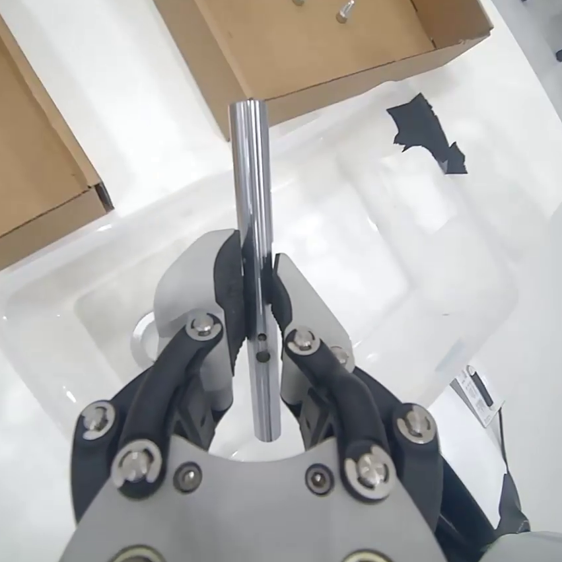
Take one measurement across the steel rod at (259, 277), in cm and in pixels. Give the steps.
Real size ≈ 14.4 cm
Endpoints: (247, 99), (271, 441)
Size in the image = √((271 − 247)² + (441 − 99)²) = 343 px
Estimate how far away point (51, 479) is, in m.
0.217
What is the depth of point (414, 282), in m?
0.342
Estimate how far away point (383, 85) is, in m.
0.358
